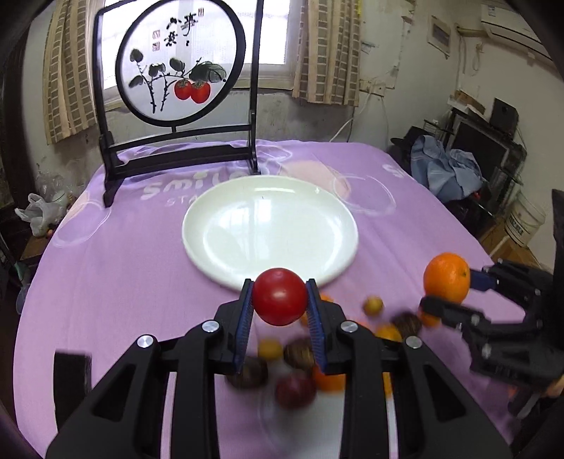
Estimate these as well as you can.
Using the white plate at x=249, y=225 as the baseline, is the cherry tomato at x=279, y=298 closer to the camera or farther from it? closer
Is the cherry tomato at x=279, y=298 narrow enough to fit in the gripper, which opens to 6 cm? yes
When the cherry tomato at x=279, y=298 is moved to the white plate at x=249, y=225, is the motion up or down in the image? up
